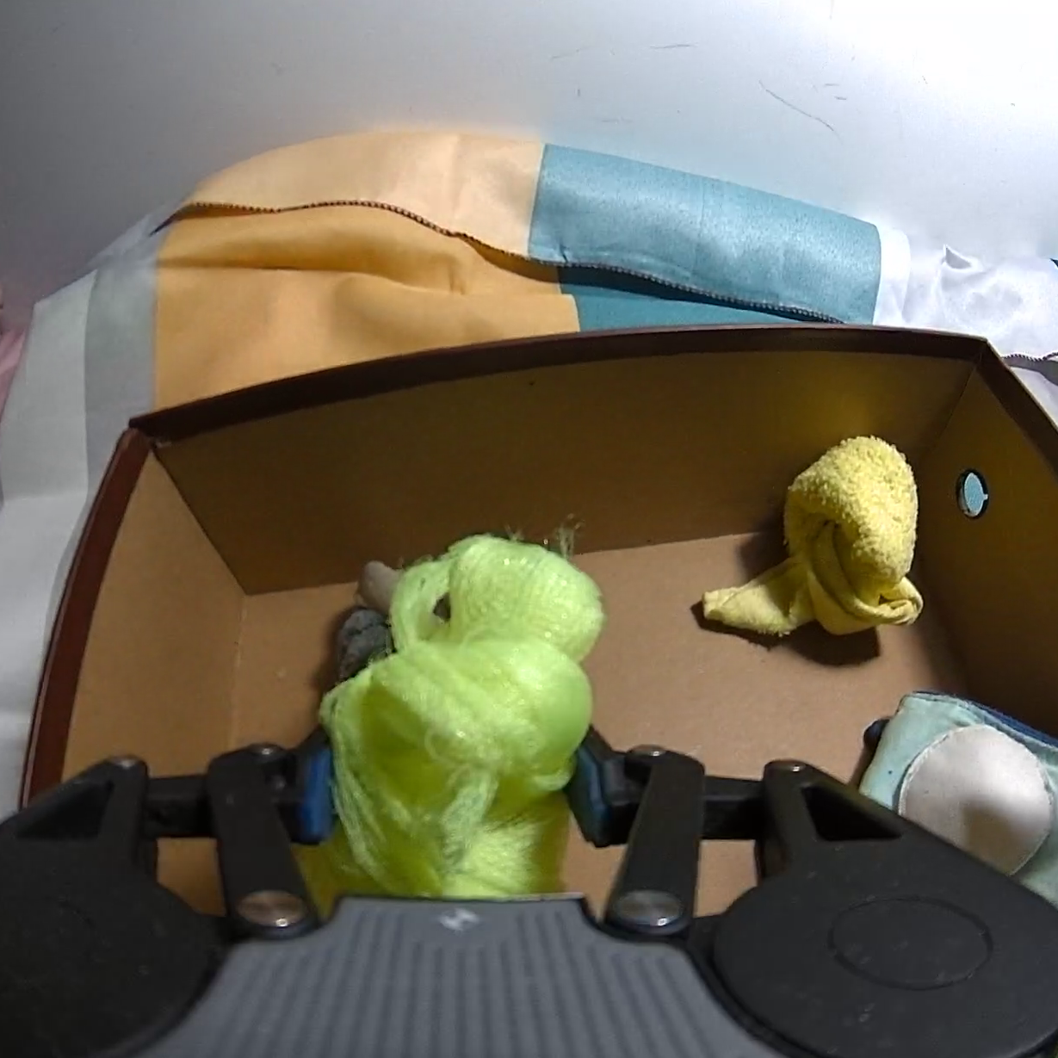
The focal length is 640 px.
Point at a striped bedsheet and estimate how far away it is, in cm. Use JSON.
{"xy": [356, 252], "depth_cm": 32.1}
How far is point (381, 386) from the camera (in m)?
0.190
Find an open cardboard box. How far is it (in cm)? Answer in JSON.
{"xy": [529, 355], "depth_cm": 18.7}
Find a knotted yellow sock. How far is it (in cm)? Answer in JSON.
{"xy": [840, 544], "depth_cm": 20.6}
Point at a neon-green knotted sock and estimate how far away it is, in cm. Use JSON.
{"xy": [460, 708], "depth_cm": 10.7}
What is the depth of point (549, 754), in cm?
10.9
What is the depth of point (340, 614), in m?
0.264
